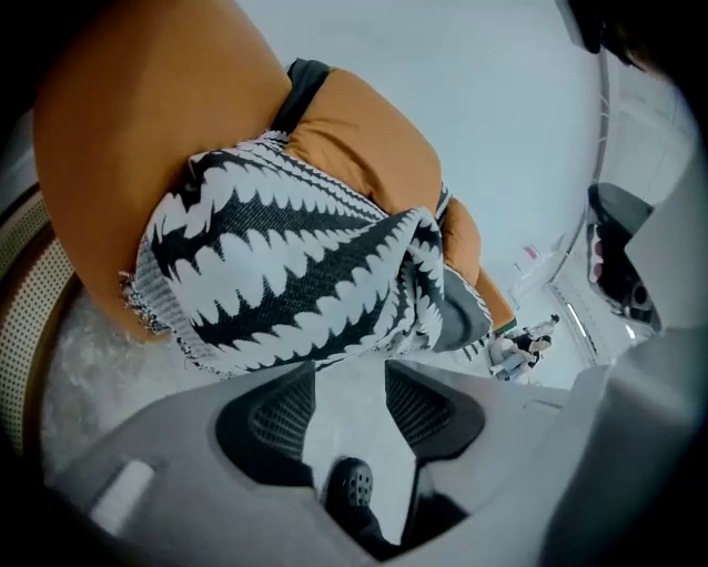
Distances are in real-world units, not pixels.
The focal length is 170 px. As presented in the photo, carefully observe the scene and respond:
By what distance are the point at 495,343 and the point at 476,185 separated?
256.8cm

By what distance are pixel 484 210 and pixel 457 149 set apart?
0.558m

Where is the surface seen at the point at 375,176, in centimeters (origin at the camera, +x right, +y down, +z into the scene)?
(5.3, -25.9, 36.4)

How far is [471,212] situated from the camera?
3.116ft

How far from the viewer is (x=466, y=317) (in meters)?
0.472

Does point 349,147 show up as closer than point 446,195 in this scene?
Yes

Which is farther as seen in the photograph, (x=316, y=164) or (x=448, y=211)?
(x=448, y=211)

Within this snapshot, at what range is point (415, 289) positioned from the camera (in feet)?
0.868

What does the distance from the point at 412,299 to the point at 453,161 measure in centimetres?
85.6

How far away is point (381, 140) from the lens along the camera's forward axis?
0.336 meters

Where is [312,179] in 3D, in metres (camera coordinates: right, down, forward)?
(-0.073, -0.184, 0.261)

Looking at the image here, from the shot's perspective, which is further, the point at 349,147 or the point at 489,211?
the point at 489,211

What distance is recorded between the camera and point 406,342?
27.6 cm

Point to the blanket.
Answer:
(289, 266)

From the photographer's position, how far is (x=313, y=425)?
1.201ft

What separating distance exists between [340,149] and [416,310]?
367 mm

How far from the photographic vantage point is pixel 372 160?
0.339 metres

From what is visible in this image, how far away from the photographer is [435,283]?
9.83 inches
